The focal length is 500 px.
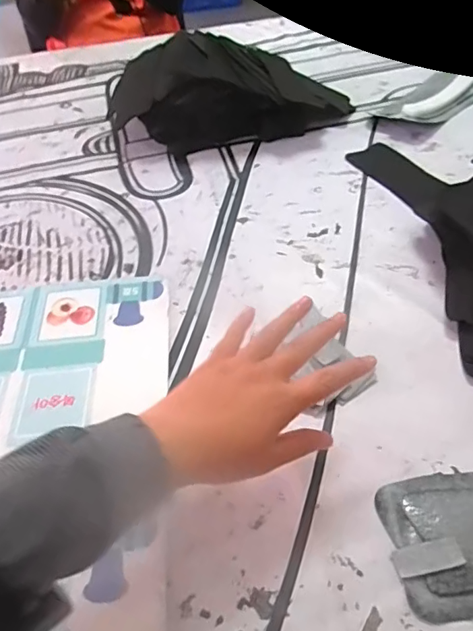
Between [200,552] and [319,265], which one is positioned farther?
[319,265]

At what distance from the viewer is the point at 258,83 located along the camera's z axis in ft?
2.33

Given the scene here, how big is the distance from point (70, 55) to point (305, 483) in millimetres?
1043

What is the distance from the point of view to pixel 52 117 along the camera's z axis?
857 millimetres

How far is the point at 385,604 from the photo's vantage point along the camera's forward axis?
34.5 cm

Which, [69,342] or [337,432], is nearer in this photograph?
[337,432]

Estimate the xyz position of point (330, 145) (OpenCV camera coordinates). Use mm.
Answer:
(141, -255, 742)

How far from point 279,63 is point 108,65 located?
0.36 meters

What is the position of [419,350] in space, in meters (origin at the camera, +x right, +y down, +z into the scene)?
(0.180, 0.034, 0.487)

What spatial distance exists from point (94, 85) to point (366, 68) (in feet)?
1.68

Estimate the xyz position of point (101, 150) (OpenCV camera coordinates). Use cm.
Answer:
(-21.2, -25.9, 77.7)

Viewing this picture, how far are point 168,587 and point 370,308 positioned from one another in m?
0.32

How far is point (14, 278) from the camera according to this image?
0.58 metres

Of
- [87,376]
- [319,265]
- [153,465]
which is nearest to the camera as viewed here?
[153,465]

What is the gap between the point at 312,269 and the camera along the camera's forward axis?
1.865 feet

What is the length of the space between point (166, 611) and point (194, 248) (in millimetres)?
388

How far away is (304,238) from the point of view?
60.8 centimetres

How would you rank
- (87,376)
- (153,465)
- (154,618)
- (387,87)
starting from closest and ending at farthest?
(153,465)
(154,618)
(87,376)
(387,87)

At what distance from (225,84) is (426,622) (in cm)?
65.5

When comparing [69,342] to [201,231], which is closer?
[69,342]

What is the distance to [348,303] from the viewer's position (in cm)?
52.8

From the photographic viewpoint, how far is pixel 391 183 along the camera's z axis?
670 mm

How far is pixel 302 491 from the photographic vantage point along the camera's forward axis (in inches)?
15.76
